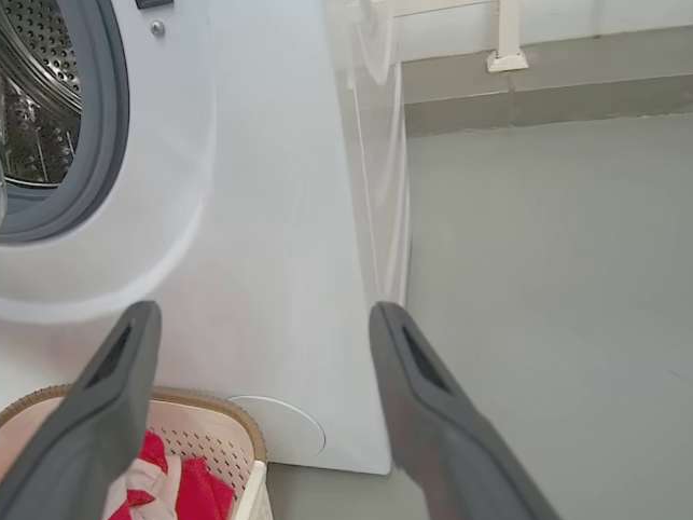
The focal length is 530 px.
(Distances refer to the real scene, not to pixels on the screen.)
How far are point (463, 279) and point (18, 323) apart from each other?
0.548 meters

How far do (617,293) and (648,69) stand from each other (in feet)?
1.791

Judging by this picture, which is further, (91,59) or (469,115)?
(469,115)

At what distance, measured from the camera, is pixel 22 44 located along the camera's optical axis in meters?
0.613

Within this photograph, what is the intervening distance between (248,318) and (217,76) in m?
0.191

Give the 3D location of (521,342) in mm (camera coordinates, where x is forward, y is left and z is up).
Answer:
(660, -195, -93)

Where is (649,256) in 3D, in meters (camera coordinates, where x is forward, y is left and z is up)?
(0.745, -0.377, 0.007)

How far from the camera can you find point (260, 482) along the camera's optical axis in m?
0.386

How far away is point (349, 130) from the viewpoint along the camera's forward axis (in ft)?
1.048

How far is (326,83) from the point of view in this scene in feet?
0.923

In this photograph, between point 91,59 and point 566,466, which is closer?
point 91,59

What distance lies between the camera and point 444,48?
1.144m

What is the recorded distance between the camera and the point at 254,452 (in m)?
0.415

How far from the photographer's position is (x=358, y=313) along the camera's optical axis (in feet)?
1.269

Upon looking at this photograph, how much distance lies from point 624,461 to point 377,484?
221mm

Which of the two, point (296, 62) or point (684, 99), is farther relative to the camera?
point (684, 99)

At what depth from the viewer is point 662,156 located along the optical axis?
2.998 feet

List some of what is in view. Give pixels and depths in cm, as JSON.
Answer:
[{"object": "steel drum", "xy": [13, 28], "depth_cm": 59.6}, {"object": "white washing machine", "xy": [250, 167], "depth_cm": 32.0}]
